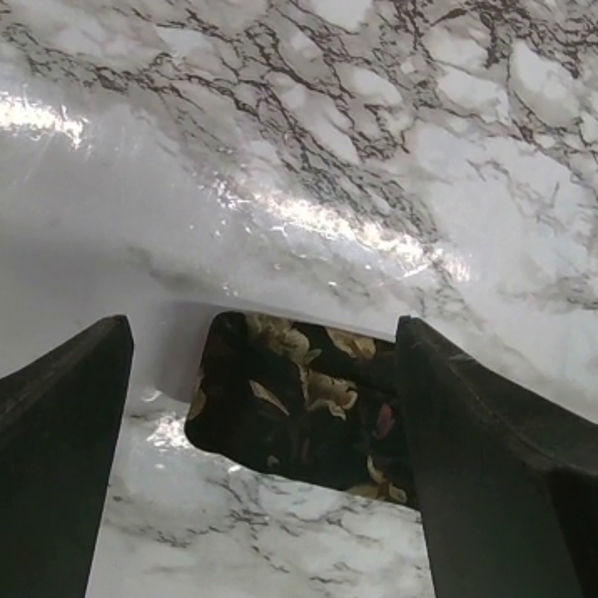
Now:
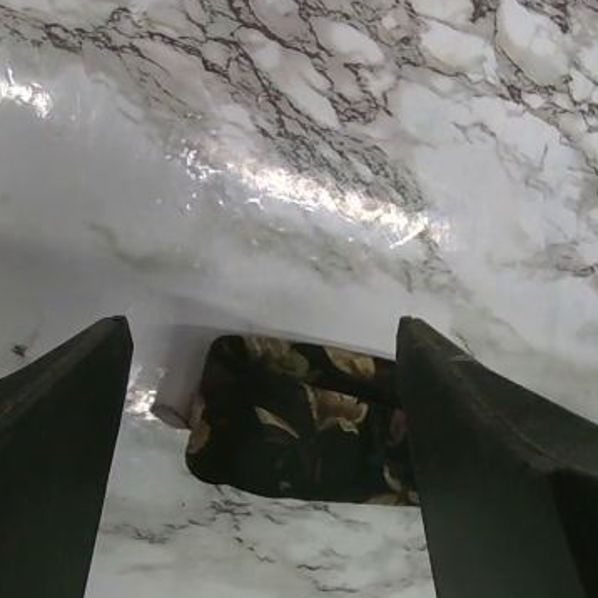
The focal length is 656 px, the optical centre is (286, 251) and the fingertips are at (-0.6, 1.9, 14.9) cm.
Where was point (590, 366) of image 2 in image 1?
out of view
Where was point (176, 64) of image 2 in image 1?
[210, 103]
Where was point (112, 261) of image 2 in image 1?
[147, 281]
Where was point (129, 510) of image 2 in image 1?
[155, 514]
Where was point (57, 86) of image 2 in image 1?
[104, 121]
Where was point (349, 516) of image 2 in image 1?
[362, 532]
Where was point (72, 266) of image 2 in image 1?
[111, 283]
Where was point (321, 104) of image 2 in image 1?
[343, 141]
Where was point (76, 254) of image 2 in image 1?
[115, 273]
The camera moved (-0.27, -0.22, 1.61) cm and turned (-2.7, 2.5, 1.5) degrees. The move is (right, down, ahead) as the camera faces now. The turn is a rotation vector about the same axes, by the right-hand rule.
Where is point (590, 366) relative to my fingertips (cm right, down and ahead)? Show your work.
Match in image 1: out of view, so can't triangulate
Estimated depth ≈ 27.4 cm
Right of the camera = (x - centre x) × depth / focal length = (590 - 286) × 27.4 / 656 = 12.7 cm
Down from the camera = (y - centre y) × depth / focal length = (366 - 251) × 27.4 / 656 = 4.8 cm
Offset = (right, down, depth) - fingertips = (12.7, 4.8, 27.4) - (-0.6, 1.9, 14.9) = (13.3, 2.9, 12.5) cm
If I closed now, would that point be between the fingertips? no
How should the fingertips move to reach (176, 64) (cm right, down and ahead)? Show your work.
Match in image 1: (210, 103)
Lens distortion: small
With the camera's turn undone = (210, 103) rotated by (2.7, -2.5, -1.5) degrees = (175, 72)
Shift in y = 72 - 64 = 8 px, too small to triangulate
Estimated depth ≈ 18.3 cm
Right of the camera = (x - centre x) × depth / focal length = (176 - 286) × 18.3 / 656 = -3.1 cm
Down from the camera = (y - centre y) × depth / focal length = (64 - 251) × 18.3 / 656 = -5.2 cm
Offset = (right, down, depth) - fingertips = (-3.1, -5.2, 18.3) - (-0.6, 1.9, 14.9) = (-2.5, -7.1, 3.4) cm
If I closed now, would that point be between the fingertips? no
